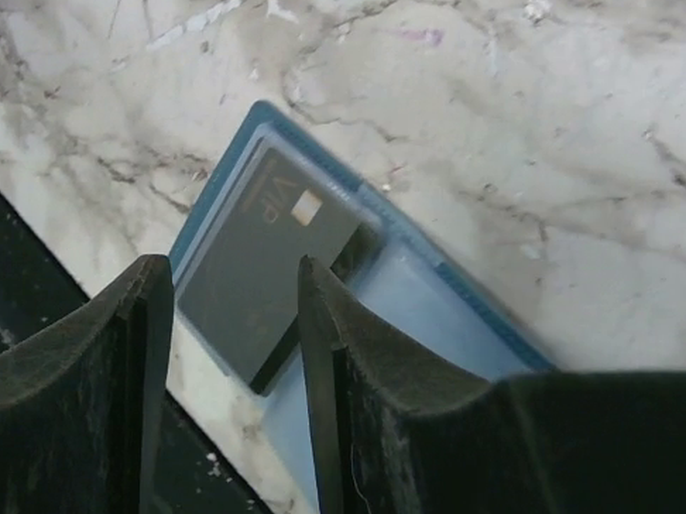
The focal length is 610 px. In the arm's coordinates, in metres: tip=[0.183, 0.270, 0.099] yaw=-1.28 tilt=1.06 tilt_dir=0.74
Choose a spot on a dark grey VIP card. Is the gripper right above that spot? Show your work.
Dark grey VIP card: at (290, 222)
Where the gripper would land: (376, 250)
Offset right in the picture ≈ -0.035 m
Offset up in the picture ≈ 0.009 m
Picture right, in the arm's axes = (cos(yaw), sin(yaw)) = (cos(-1.28), sin(-1.28)) = (0.287, -0.958)
Picture up, in the arm's axes = (-sin(yaw), cos(yaw)) = (0.958, 0.287)
Move = offset right × picture right + offset up × picture up = -0.035 × (0.287, -0.958) + 0.009 × (0.958, 0.287) = (-0.001, 0.036) m
Goal = tip + move = (0.183, 0.270) + (-0.001, 0.036) = (0.182, 0.306) m
Length of the move = √((-0.001)² + 0.036²) = 0.036 m
Lined up (within 0.02 m)? 0.036 ≥ 0.02, so no
